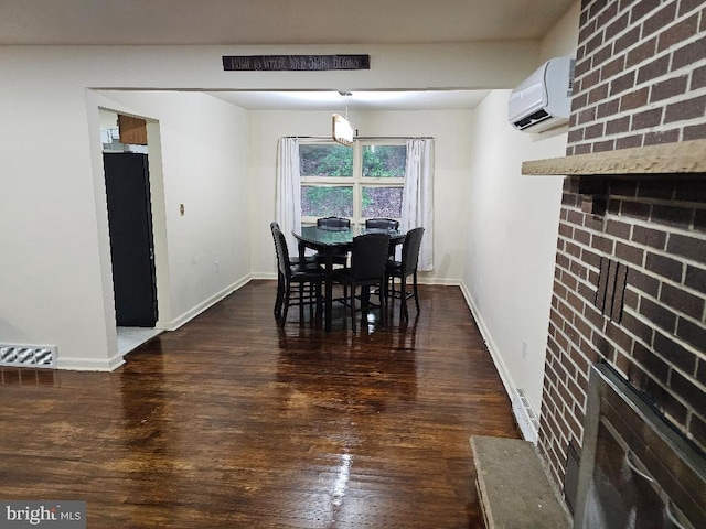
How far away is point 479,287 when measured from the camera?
4.77 metres

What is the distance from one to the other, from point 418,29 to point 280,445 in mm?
2497

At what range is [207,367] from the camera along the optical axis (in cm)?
347

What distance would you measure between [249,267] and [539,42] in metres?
4.85

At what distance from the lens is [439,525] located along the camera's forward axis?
1901 millimetres

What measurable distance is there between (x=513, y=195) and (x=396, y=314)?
2.03m

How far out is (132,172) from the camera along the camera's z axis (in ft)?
13.3

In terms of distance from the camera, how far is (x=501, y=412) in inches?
111

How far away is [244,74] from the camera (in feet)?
9.61

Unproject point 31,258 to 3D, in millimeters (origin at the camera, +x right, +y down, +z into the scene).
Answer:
(-2429, -46, 3322)

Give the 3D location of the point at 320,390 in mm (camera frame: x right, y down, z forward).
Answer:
(-229, 890, 3098)

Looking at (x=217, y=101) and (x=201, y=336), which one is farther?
(x=217, y=101)

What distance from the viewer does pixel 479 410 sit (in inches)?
112

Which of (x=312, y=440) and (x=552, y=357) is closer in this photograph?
(x=552, y=357)

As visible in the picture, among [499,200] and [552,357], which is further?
[499,200]

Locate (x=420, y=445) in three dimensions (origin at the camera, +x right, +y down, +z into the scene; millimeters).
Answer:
(380, 1017, 2465)

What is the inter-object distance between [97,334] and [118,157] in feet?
5.49

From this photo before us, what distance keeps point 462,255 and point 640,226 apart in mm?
5018

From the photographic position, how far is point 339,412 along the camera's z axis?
2807 millimetres

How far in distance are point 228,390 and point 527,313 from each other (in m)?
2.07

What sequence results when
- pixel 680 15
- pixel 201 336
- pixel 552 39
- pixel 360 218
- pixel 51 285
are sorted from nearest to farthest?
1. pixel 680 15
2. pixel 552 39
3. pixel 51 285
4. pixel 201 336
5. pixel 360 218

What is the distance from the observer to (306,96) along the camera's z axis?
16.4 feet

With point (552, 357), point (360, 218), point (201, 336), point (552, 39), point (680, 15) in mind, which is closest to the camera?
point (680, 15)
